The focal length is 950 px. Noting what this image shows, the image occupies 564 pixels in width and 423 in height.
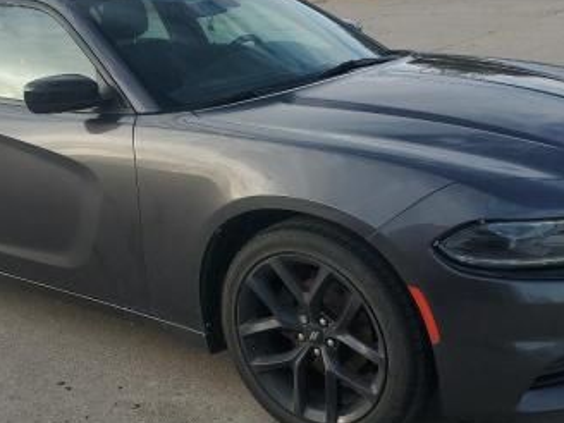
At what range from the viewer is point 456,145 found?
9.56ft

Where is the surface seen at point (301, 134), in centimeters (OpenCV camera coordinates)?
(6, -24, 305)

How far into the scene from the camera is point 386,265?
2828mm

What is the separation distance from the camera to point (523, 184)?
9.00ft

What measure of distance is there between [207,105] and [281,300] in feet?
2.56

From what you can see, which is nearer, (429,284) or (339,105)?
(429,284)

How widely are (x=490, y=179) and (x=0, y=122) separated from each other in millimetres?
1982

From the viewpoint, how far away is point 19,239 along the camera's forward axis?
12.4 ft

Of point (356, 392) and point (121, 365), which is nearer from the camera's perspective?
point (356, 392)

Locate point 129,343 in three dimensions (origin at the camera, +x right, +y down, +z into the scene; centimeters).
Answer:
(-64, 55, 396)

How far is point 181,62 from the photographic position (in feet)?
11.8

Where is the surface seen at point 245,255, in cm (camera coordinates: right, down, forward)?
(-12, 14, 310)

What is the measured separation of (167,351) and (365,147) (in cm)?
140

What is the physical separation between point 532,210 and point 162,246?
4.16 feet

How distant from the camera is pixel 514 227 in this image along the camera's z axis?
2.70 m

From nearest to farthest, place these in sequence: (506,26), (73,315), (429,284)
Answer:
(429,284)
(73,315)
(506,26)

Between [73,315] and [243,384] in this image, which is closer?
[243,384]

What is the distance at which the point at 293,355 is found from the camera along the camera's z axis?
3.10 m

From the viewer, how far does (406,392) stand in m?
2.87

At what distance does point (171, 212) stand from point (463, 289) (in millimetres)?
1062

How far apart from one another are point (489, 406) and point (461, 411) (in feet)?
0.27

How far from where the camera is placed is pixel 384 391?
9.52 feet

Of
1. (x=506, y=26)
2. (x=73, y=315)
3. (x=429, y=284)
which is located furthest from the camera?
(x=506, y=26)
